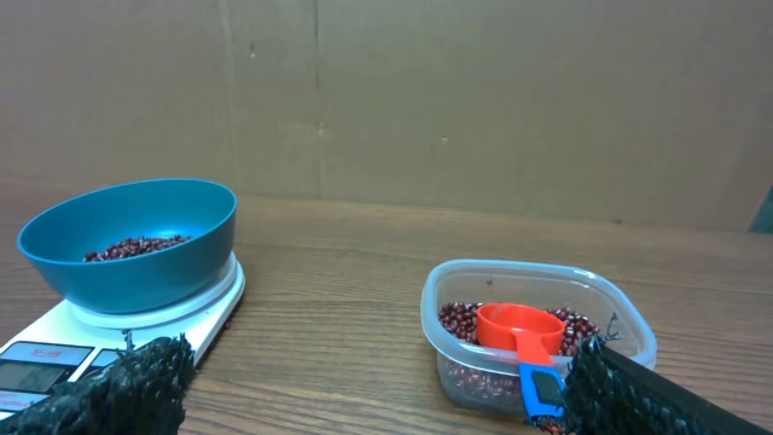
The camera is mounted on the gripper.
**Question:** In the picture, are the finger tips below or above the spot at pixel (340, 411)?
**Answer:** Above.

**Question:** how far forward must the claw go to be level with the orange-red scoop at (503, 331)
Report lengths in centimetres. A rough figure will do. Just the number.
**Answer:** 15

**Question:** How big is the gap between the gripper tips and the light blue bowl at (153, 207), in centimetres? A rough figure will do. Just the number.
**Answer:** 41

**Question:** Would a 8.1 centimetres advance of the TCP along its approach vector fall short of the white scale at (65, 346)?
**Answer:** Yes.

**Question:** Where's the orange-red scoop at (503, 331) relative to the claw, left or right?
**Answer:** right

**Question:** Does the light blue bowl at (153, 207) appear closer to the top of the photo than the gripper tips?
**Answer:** Yes.

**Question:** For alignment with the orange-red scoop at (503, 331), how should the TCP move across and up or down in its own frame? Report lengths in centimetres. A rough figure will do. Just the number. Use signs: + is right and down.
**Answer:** (8, 12)

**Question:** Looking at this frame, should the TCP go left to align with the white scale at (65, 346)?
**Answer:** Yes.

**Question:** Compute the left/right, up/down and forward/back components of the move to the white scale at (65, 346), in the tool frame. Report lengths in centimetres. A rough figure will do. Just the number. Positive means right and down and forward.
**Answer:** (-26, 15, 17)

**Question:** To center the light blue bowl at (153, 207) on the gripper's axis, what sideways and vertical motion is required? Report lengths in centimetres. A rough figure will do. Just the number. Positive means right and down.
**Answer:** (-25, 9)

